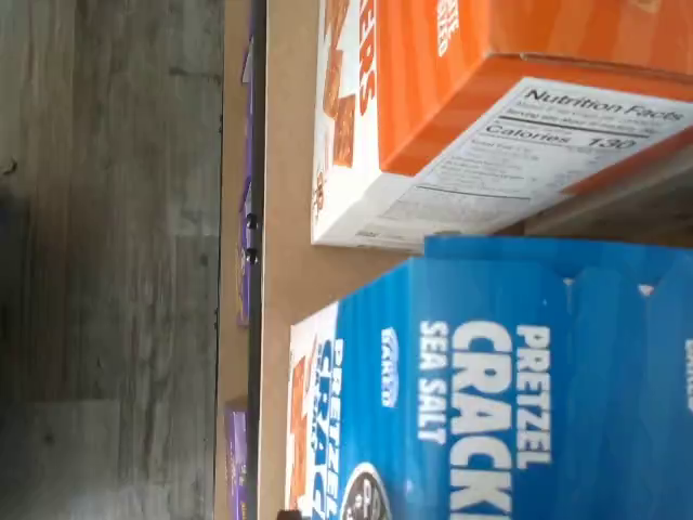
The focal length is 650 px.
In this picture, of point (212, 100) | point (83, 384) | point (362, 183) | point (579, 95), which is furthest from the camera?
point (212, 100)

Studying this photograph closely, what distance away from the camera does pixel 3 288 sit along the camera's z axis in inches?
37.74

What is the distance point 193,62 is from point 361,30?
0.922m

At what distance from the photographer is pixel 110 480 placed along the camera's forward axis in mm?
954

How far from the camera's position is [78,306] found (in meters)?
0.979

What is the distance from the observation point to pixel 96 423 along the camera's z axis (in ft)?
3.153

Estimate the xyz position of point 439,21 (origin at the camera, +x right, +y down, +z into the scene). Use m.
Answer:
(0.020, -0.059, 0.155)

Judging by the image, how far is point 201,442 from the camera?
0.991 meters

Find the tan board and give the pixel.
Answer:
(287, 216)

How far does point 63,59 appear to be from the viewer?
3.371ft

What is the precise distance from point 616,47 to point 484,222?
0.425 feet

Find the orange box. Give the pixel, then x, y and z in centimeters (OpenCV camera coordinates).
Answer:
[433, 99], at (1.9, -4.2, 15.8)

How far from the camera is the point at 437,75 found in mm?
154

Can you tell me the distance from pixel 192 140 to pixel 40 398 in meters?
0.450

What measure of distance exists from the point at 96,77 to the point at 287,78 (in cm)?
81.5

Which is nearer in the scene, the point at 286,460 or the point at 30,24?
the point at 286,460

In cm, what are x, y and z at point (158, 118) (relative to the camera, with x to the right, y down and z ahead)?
(-31.5, -24.5, 104.9)

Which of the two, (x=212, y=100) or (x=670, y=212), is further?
(x=212, y=100)

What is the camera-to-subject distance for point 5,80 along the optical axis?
39.43 inches
